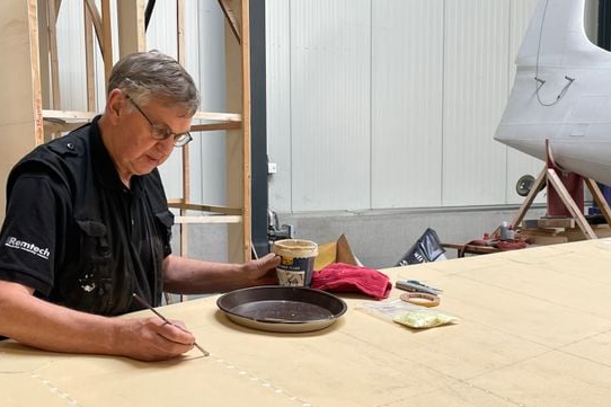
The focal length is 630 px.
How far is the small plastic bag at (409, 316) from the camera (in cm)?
164.2
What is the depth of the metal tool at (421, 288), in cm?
192.3
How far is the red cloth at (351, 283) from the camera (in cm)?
186.0
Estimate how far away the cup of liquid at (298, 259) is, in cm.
177.6
